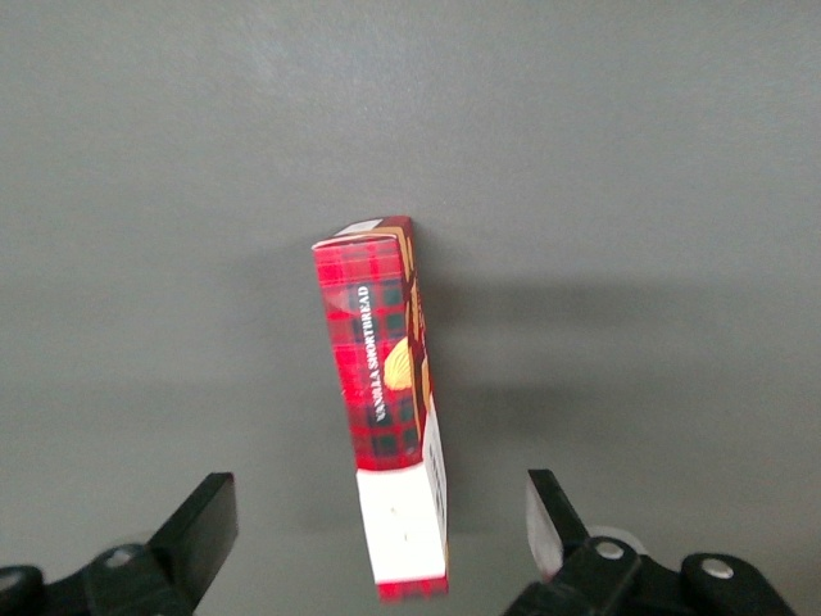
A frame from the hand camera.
Question: Would a 1 inch advance of the TCP along its approach vector fall short of the box at 381,411?
Answer: Yes.

